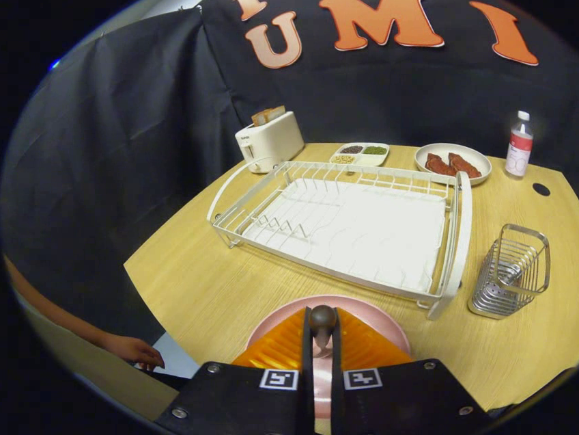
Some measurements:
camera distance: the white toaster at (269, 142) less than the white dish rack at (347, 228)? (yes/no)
no
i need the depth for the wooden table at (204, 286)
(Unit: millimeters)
Close to 378mm.
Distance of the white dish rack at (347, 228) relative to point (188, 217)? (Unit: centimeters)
Best guess: 47.4cm.
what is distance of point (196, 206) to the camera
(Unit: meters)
It's about 0.659m away.
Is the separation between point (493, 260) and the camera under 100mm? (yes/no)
no
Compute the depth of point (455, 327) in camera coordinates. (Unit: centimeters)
I'd estimate 17.9cm.
